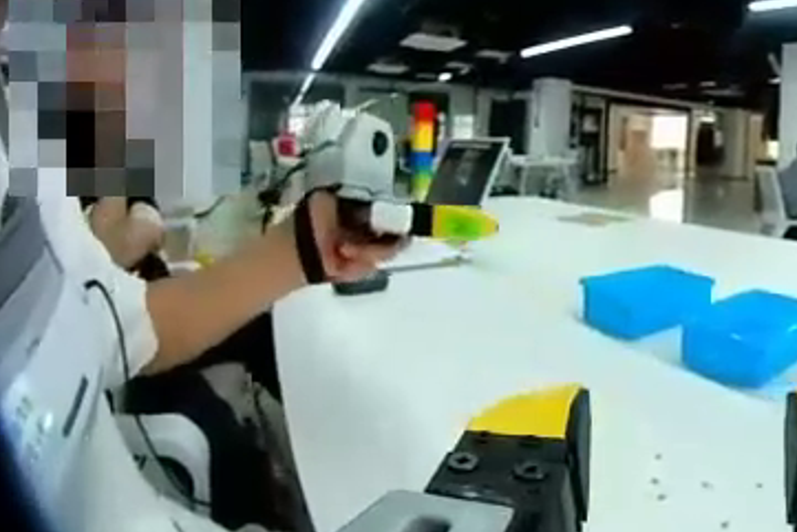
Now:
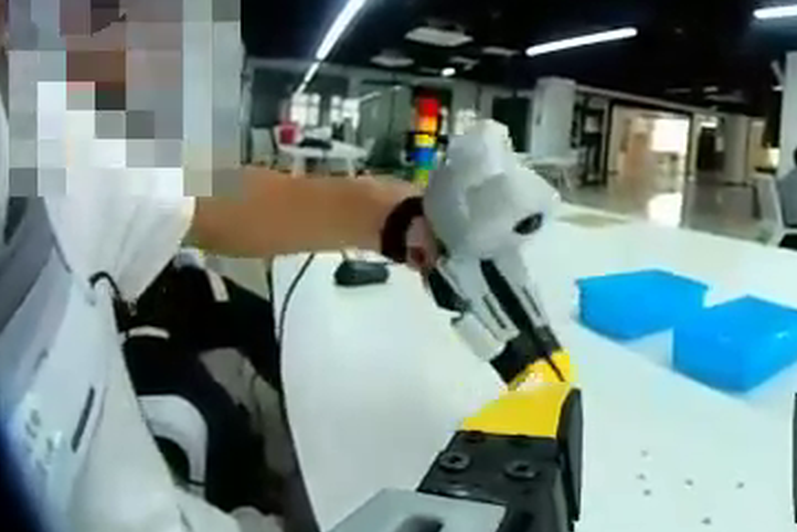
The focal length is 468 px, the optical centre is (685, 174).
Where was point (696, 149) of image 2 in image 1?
[695, 144]
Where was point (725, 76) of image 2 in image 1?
[721, 70]
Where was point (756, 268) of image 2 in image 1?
[761, 260]
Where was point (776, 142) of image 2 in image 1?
[775, 134]
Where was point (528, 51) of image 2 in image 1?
[523, 53]
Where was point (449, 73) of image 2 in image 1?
[445, 78]
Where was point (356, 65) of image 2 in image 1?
[352, 73]
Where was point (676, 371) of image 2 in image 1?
[686, 369]
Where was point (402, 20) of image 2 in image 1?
[397, 27]
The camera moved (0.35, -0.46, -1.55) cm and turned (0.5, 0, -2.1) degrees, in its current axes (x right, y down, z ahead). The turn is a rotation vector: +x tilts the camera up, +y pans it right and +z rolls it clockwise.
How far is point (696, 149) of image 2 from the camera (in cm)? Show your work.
Match in image 1: (695, 144)
Lens distortion: small
Without the rotation = (695, 144) rotated by (-0.5, 0, 2.1) degrees = (696, 148)
Disparity in y = 148 - 149 = -1 px, too small to triangulate
Depth ≈ 481.4 cm
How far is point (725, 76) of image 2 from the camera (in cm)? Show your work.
Match in image 1: (721, 70)
Lens distortion: small
Without the rotation = (721, 70) rotated by (-0.5, 0, 2.1) degrees = (725, 76)
Disparity in x = 725 - 725 = 0 px, too small to triangulate
Depth ≈ 481.8 cm
